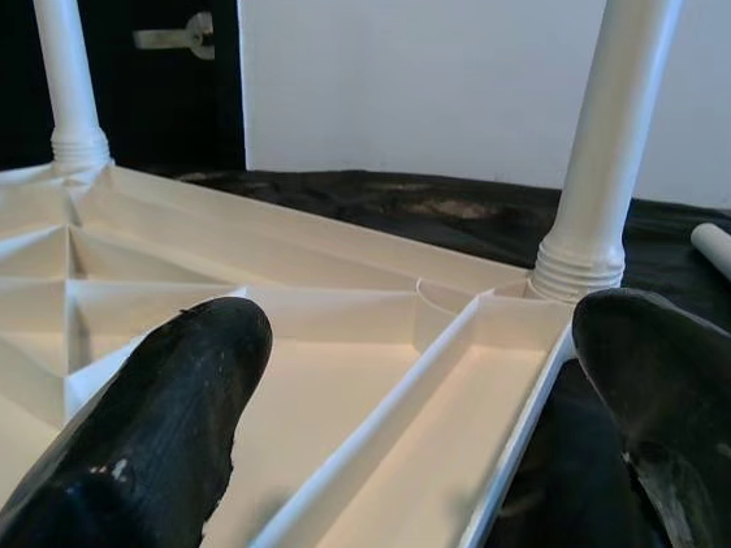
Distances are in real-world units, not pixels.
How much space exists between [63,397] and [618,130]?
0.931 feet

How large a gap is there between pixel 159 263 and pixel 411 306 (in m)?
0.16

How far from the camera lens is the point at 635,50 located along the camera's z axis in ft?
0.80

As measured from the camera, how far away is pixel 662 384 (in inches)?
2.88

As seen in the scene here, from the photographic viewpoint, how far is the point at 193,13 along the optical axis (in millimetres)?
707

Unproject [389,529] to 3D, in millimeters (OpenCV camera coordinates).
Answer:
(8, 82, 168)

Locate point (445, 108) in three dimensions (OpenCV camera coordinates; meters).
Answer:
(0.100, -0.206, 0.647)

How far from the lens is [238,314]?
0.09 meters

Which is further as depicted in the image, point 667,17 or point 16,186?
point 16,186

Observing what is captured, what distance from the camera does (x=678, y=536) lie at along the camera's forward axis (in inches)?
2.78

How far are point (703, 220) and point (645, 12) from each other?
0.40 metres

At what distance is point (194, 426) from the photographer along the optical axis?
6.8cm

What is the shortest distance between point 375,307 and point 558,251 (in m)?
0.11

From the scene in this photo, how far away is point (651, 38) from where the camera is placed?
0.24m

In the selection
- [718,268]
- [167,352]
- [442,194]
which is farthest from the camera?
[442,194]

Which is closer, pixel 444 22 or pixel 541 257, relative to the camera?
pixel 541 257

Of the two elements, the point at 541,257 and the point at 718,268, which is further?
the point at 718,268

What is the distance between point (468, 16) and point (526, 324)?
45.7cm

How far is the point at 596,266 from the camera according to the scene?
0.28m

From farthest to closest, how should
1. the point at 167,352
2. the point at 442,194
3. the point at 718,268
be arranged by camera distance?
the point at 442,194
the point at 718,268
the point at 167,352

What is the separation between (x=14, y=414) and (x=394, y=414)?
0.522ft

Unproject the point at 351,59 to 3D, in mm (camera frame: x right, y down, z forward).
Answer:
(-17, -264, 639)

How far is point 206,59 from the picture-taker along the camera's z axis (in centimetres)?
72.2
